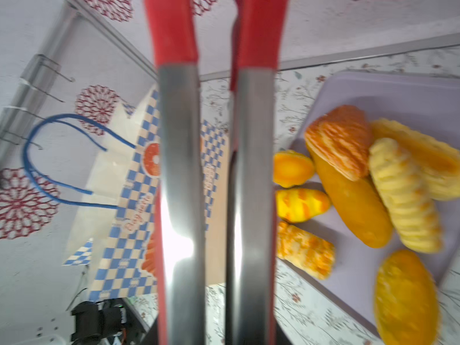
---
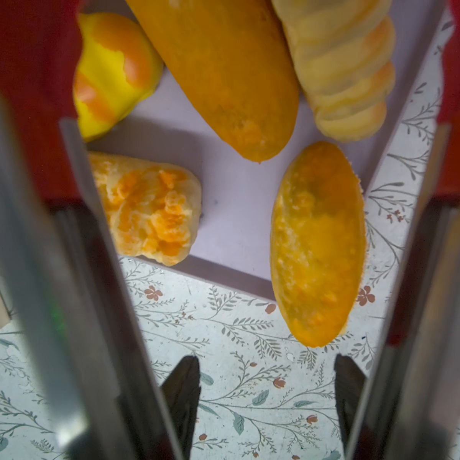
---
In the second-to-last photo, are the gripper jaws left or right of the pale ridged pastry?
left
